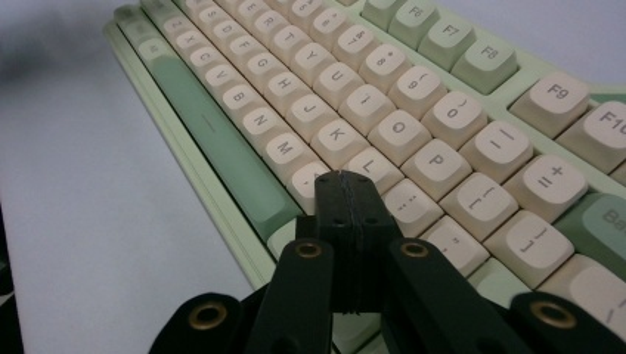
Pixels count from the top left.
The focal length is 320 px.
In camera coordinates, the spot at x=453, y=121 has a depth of 115mm.
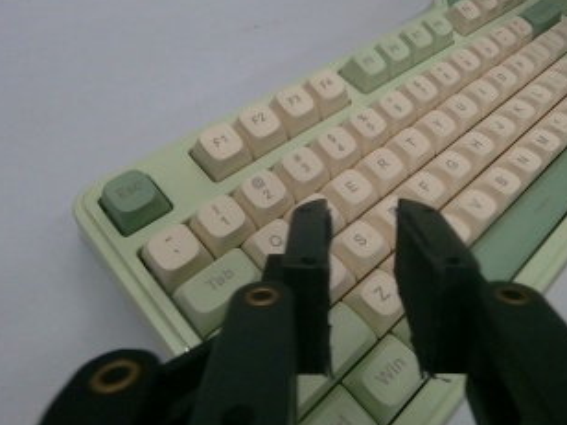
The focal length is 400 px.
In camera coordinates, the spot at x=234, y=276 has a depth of 133mm.
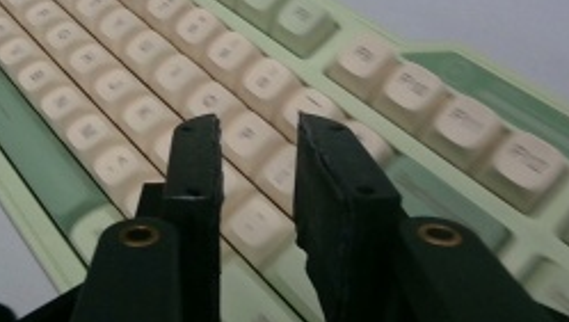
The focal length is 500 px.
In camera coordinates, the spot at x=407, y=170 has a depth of 150mm.
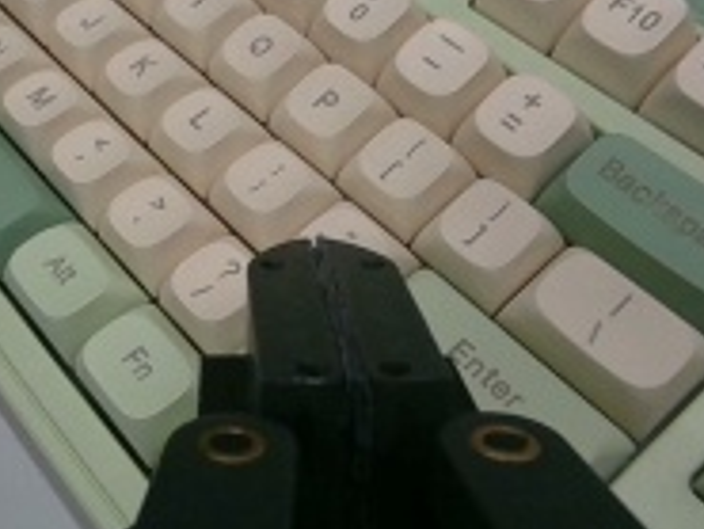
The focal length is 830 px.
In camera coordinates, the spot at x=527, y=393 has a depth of 124mm.
